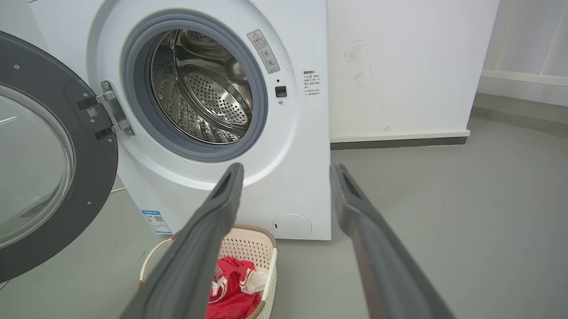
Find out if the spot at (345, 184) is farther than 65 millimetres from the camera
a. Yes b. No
a

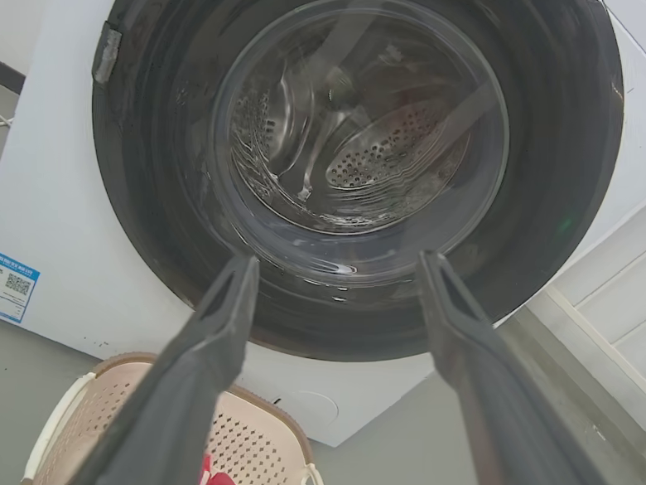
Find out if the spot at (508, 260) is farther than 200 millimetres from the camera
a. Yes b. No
a

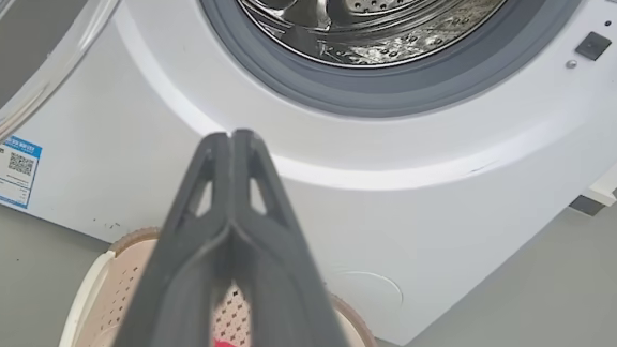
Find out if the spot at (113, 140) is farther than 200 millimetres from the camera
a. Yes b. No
a

